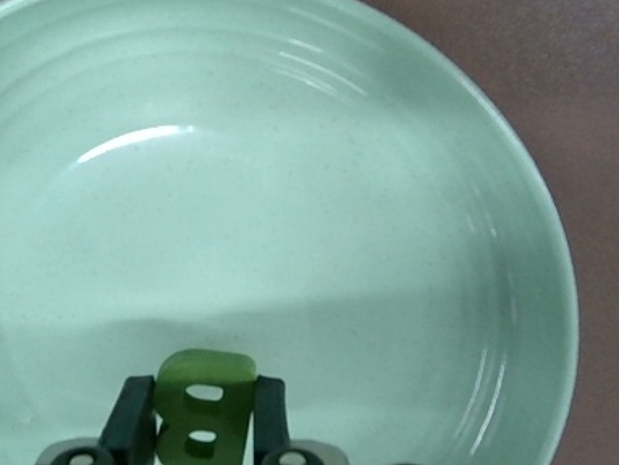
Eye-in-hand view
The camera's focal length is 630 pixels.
the spot at [147, 49] z-depth = 15.7 cm
the spot at [366, 170] z-depth = 17.2 cm
the spot at [252, 349] z-depth = 18.8 cm
the spot at [73, 247] z-depth = 17.6 cm
the spot at [330, 255] z-depth = 18.0 cm
the spot at [122, 454] z-depth = 12.5 cm
the spot at [122, 454] ↔ the spot at [252, 349] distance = 6.7 cm
3D dist the spot at [73, 247] to the spot at [147, 49] = 6.2 cm
